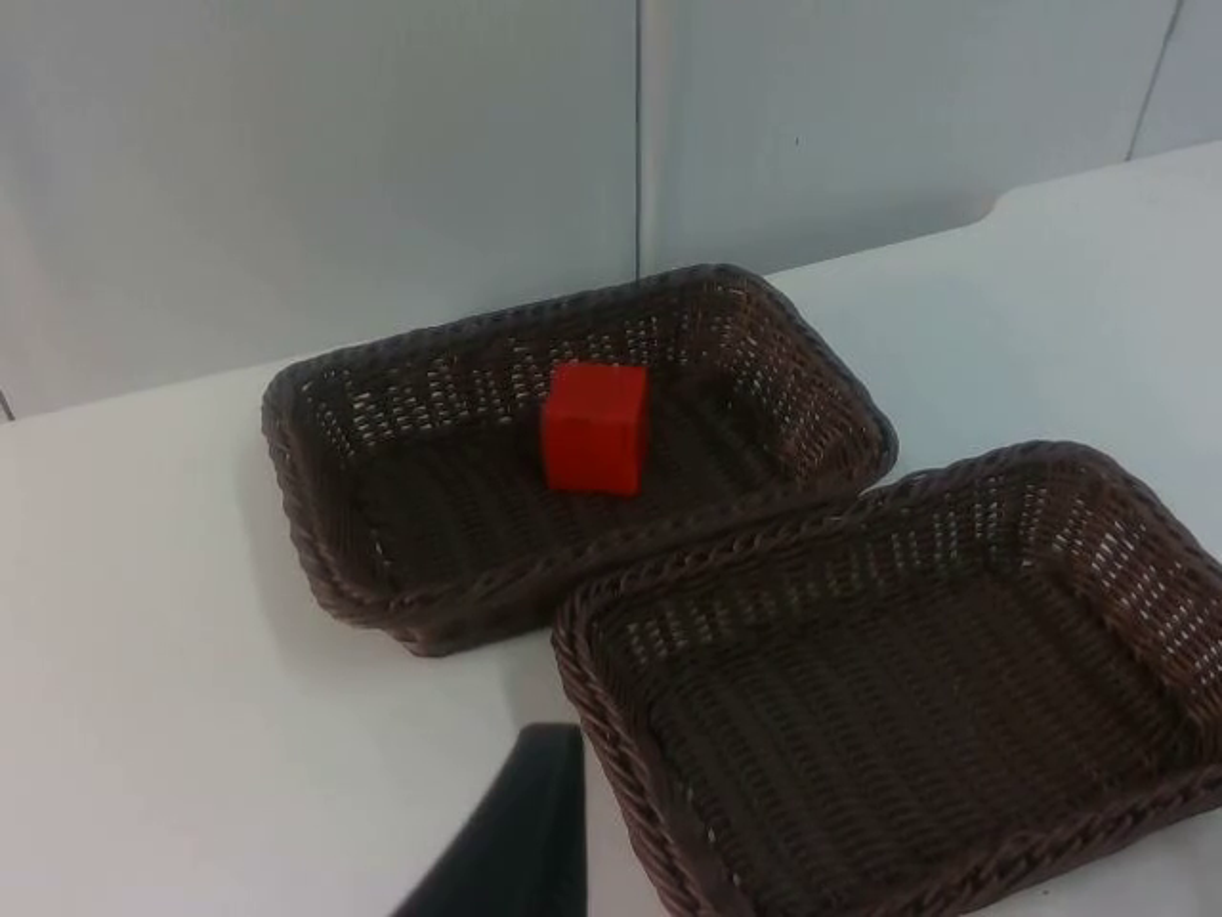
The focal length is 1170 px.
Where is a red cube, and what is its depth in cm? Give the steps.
Pixel: (596, 419)
Endpoints: (594, 363), (594, 490)
Size in pixels = 490 − 363 = 127 px
True size ≈ 6.5 cm
Distance from the camera = focal length × true size / size in pixels = 1170 × 6.5 / 127 = 59.9 cm
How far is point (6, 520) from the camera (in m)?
0.626
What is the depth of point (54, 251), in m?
0.616
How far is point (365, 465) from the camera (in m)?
0.630
